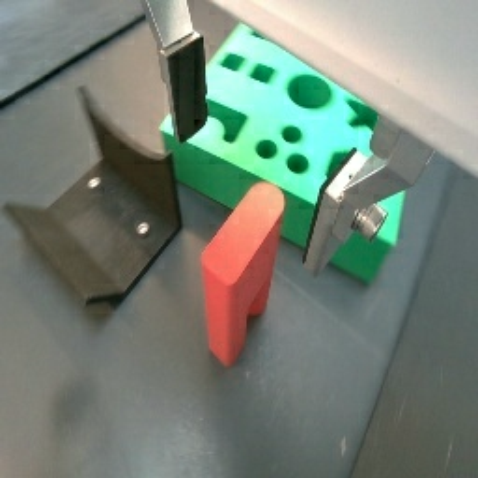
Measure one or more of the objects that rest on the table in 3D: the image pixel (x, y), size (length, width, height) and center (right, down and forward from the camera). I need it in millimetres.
red plastic block: [238, 262]; [63, 26, 100]; [3, 26, 212] mm
black metal bracket: [103, 232]; [118, 102, 62]; [-133, -22, 265] mm

